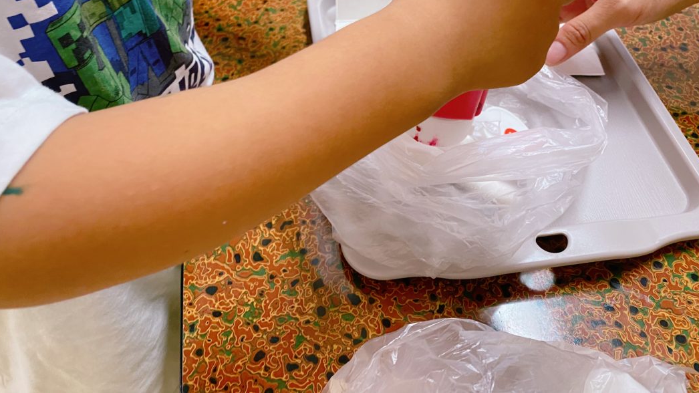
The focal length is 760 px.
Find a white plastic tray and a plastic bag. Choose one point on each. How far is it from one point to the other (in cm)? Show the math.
White plastic tray: pixel (613, 188), depth ≈ 54.8 cm
Plastic bag: pixel (468, 188), depth ≈ 51.6 cm
Difference in the image plane ≈ 11.0 cm
Depth difference = 54.8 − 51.6 = 3.2 cm
Distance = √(difference in the image plane² + depth difference²) = √(11.0² + 3.2²) = 11.5 cm
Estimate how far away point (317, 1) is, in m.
0.674
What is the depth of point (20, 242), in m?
0.335
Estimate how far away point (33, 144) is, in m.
0.342
